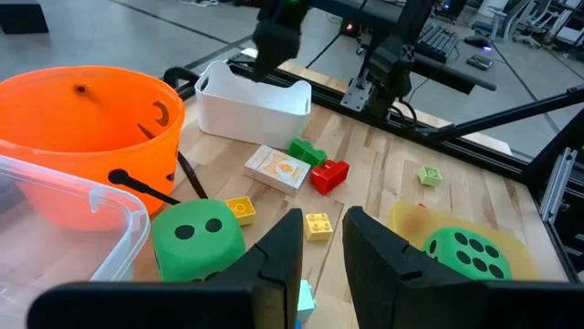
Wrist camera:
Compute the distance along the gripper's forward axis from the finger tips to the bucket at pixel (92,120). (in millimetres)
approximately 280 millimetres
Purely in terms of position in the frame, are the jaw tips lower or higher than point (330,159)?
lower
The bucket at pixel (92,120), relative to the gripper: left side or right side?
left
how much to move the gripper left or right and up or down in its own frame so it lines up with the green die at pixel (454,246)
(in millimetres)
right 175 millimetres, then down 146 millimetres
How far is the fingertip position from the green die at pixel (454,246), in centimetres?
approximately 29.8 centimetres
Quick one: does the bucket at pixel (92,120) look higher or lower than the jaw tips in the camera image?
higher
